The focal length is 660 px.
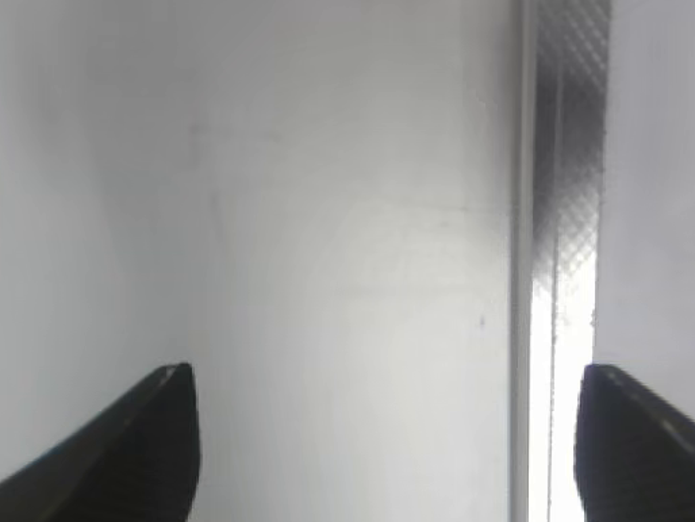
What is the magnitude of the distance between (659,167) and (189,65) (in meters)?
0.122

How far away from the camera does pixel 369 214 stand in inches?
7.05

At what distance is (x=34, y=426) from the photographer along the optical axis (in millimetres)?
207

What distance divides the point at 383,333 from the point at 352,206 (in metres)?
0.039

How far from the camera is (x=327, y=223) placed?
0.180 metres

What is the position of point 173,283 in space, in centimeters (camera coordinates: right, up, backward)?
(-4.9, -0.6, -18.8)

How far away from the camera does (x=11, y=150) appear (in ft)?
0.580

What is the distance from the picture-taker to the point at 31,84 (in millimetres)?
170

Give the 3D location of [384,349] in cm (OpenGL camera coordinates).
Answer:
(1.1, -2.6, -19.3)

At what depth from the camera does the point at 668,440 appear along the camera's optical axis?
0.089 m

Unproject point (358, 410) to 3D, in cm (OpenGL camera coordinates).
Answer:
(0.3, -4.5, -20.1)

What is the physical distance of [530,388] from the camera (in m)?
0.192

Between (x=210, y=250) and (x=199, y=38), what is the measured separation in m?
0.056

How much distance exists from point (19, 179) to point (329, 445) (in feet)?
0.380

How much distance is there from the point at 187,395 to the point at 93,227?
0.281 ft

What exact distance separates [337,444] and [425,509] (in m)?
0.036

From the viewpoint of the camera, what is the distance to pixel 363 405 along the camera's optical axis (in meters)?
0.200

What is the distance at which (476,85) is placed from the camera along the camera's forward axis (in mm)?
166
